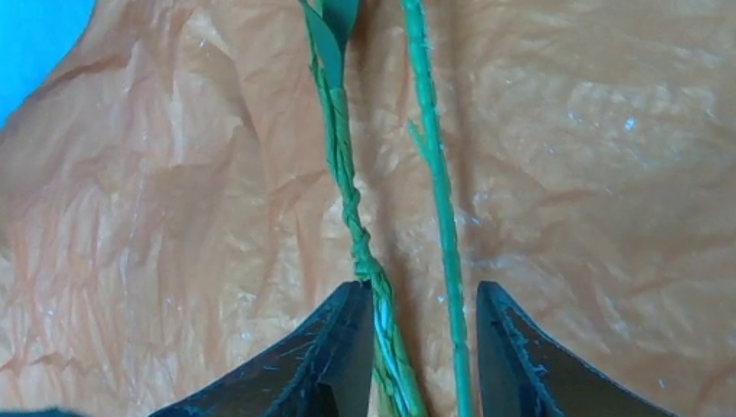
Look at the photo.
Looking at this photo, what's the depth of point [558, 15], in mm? 158 mm
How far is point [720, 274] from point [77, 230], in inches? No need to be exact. 10 in
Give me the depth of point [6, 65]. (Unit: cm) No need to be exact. 34 cm
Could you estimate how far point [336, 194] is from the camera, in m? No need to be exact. 0.21 m
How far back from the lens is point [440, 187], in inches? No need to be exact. 7 in
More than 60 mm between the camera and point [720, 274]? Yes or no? Yes
